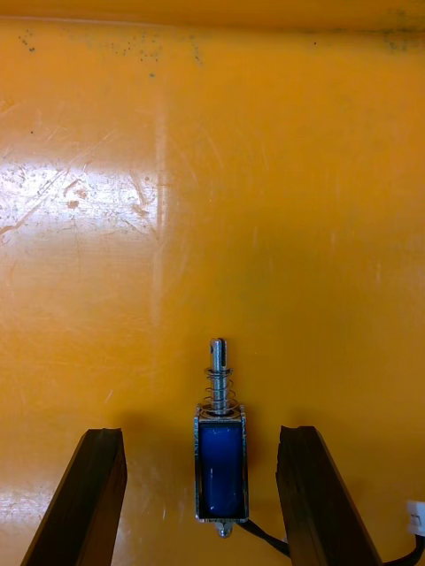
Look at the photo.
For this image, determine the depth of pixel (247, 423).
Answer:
About 11.4 cm
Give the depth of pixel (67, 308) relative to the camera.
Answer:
About 11.2 cm
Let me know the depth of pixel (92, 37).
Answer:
About 10.8 cm
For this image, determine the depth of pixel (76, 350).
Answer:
About 11.2 cm
